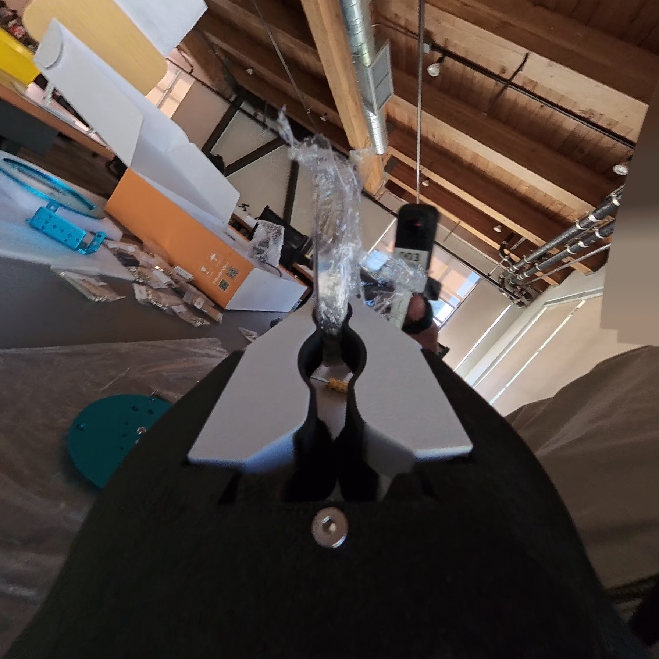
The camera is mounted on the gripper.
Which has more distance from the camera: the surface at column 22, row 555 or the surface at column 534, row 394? The surface at column 534, row 394.
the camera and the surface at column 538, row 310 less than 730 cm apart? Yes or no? Yes.
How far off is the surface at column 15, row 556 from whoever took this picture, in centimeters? ~12 cm.
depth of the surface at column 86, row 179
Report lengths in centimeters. ~338 cm.
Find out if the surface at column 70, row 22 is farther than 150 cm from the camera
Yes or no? No.
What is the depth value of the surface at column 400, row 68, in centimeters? ~355 cm.
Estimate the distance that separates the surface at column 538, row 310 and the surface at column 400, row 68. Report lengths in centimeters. ~411 cm.
